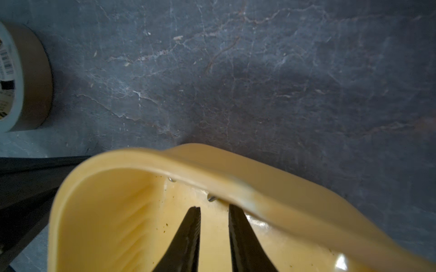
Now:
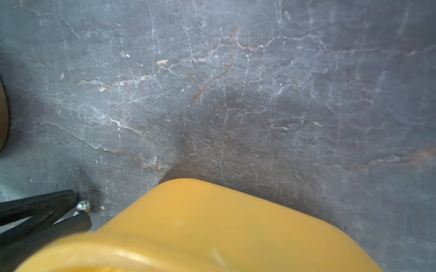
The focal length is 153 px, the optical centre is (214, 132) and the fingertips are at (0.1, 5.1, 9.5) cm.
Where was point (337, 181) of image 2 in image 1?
[338, 148]
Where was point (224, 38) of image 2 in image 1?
[233, 13]
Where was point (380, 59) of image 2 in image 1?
[384, 25]
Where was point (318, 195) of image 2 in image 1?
[318, 162]
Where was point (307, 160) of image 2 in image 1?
[309, 127]
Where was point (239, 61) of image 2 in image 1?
[246, 34]
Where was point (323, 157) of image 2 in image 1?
[325, 124]
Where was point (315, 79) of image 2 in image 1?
[317, 48]
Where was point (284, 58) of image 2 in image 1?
[288, 29]
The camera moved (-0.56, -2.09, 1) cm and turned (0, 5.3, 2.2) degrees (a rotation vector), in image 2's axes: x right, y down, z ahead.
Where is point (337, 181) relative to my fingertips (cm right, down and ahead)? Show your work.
Same point in image 1: (338, 148)
Lens distortion: small
Corrected for the turn = (338, 148) rotated by (0, -5.3, -2.2) degrees = (317, 143)
Disparity in y = 143 - 181 = -38 px
Pixels from centre = 143 - 132 = 11 px
Depth = (focal length * move down - pixels from centre * move ahead) / disparity = (153 * (-2.09) - 11 * 1) / (-38) = (-319.77 - 11) / (-38) = -330.77 / (-38) = 8.7 cm
Right of the camera: about 7.0 cm
Down from the camera: about 2.6 cm
Offset = (right, down, depth) - fingertips = (7.0, 2.6, 8.7) - (0.1, 5.1, 9.5) = (6.9, -2.5, -0.8) cm
Would the fingertips close on that exact spot? no
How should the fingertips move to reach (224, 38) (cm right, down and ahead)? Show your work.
Same point in image 1: (233, 13)
Lens distortion: small, but non-square pixels can throw off triangulation
Depth by eye: about 9.0 cm
Right of the camera: about 0.6 cm
Down from the camera: about -5.1 cm
Offset = (right, down, depth) - fingertips = (0.6, -5.1, 9.0) - (0.1, 5.1, 9.5) = (0.5, -10.2, -0.5) cm
Would the fingertips close on that exact spot? no
